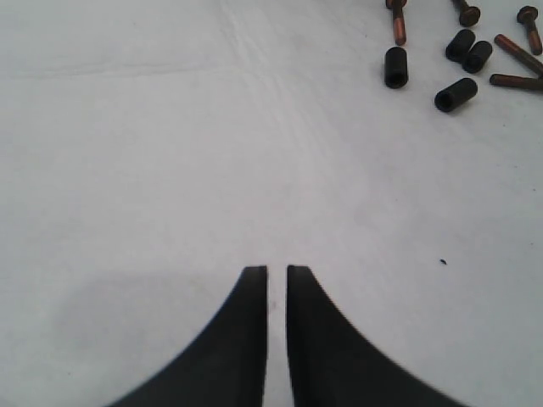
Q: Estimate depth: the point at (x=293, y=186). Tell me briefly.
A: Depth: 10.3 in.
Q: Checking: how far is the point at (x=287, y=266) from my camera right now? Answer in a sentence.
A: The point at (x=287, y=266) sits about 8.9 in away.
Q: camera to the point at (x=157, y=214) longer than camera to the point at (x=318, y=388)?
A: yes
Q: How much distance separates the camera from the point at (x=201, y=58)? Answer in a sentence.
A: It's about 12.6 in away.
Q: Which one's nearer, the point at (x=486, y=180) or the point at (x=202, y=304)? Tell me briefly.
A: the point at (x=202, y=304)
